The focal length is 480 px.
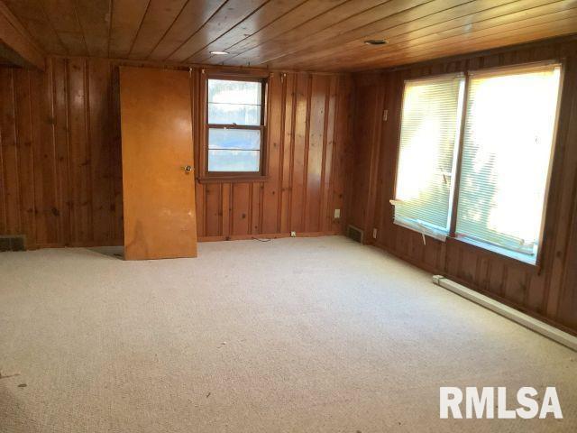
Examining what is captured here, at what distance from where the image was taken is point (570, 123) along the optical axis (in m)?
3.38

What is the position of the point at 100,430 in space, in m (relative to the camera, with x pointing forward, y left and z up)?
(2.18, 0.86, -0.97)

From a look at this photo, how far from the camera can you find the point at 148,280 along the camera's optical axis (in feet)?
14.1

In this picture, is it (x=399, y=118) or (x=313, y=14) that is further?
(x=399, y=118)

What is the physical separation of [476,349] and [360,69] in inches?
140

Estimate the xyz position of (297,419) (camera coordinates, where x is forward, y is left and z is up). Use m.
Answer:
(2.34, -0.04, -0.99)

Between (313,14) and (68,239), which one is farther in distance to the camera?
(68,239)

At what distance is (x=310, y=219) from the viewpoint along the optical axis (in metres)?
6.30

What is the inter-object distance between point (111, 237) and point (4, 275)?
4.32 feet

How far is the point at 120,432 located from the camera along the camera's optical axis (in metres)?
2.18

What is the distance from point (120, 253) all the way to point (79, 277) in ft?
2.85

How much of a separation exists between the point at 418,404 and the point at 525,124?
236 centimetres

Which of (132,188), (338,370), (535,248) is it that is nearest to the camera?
(338,370)

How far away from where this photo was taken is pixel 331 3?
261 cm

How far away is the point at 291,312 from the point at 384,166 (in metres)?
2.59

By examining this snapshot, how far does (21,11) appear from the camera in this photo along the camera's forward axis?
2969 mm

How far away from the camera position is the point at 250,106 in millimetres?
5863

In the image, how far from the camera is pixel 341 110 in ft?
20.3

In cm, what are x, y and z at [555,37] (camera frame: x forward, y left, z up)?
(338, -188, 126)

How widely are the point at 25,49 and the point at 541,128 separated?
13.2 ft

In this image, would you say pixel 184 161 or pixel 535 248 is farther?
pixel 184 161

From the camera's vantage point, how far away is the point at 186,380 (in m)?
2.65

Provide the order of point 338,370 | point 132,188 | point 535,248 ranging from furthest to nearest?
1. point 132,188
2. point 535,248
3. point 338,370
